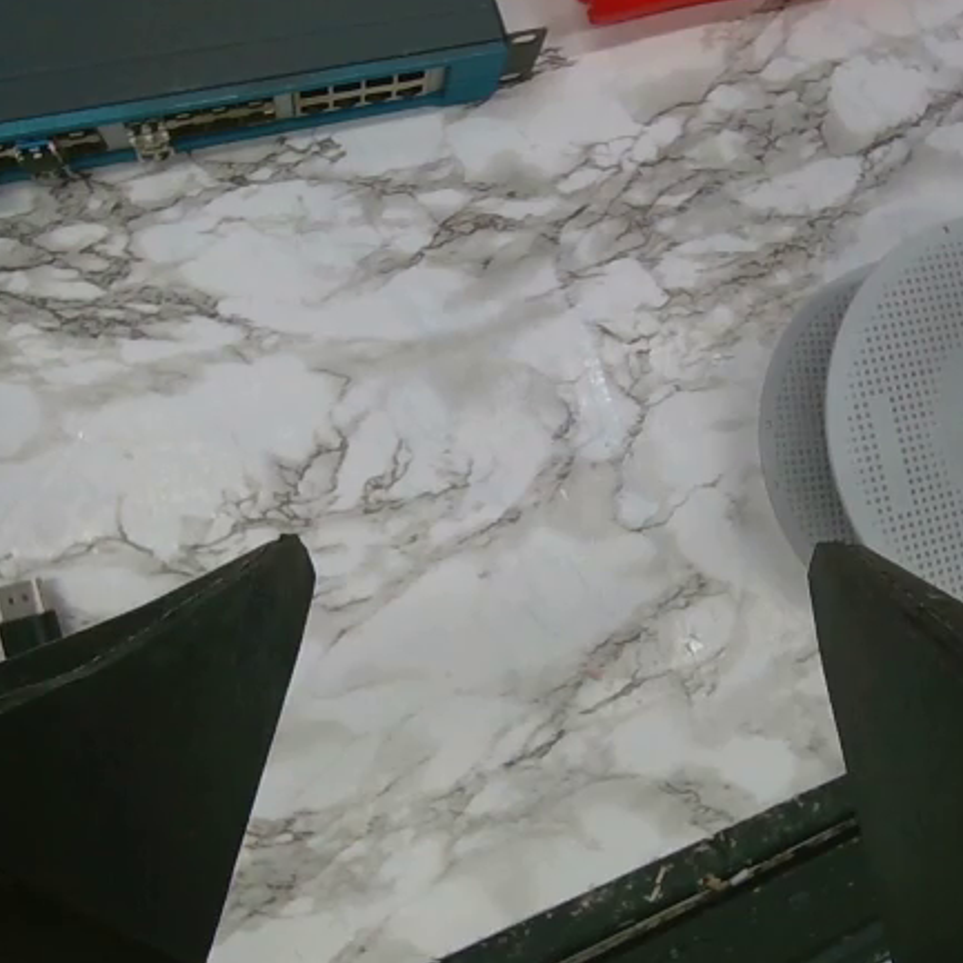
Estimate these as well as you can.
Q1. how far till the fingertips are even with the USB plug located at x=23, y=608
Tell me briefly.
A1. 8.6 cm forward.

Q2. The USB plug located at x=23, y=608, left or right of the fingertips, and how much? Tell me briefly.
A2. 21.5 cm left, more or less.

